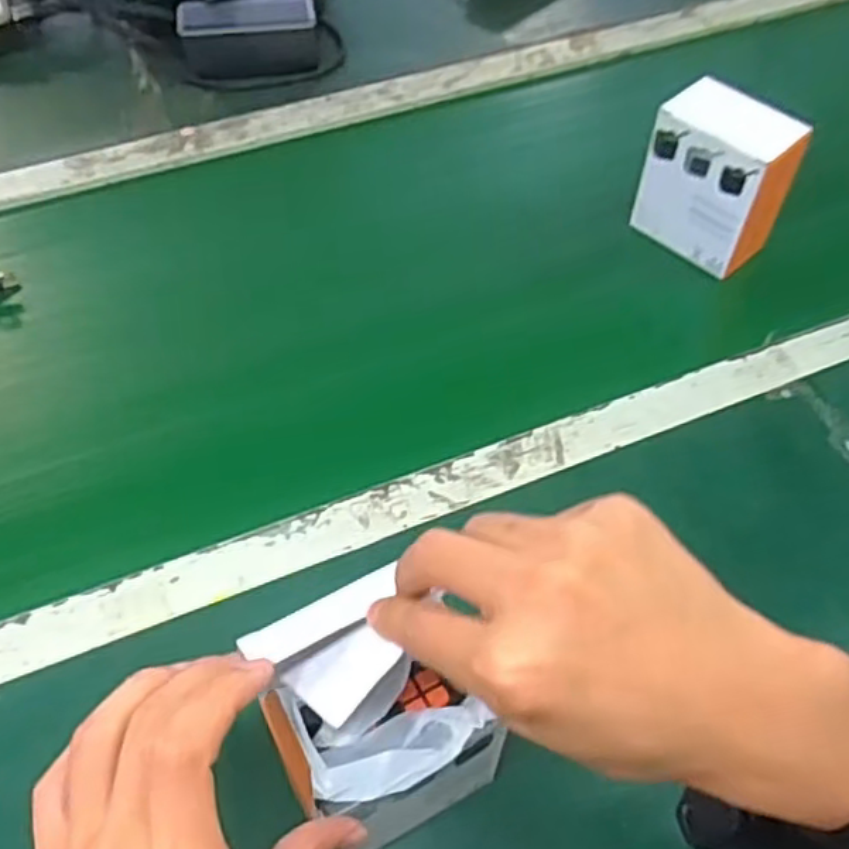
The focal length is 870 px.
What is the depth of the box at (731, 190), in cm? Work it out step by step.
Edges: (753, 97), (676, 255)
Physical span ≈ 14.5 cm
Span in the image = √((753 − 676)² + (255 − 97)²) = 176 px
Depth = focal length × physical span ÷ span in the image = 870 × 14.5 ÷ 176 = 71.7 cm
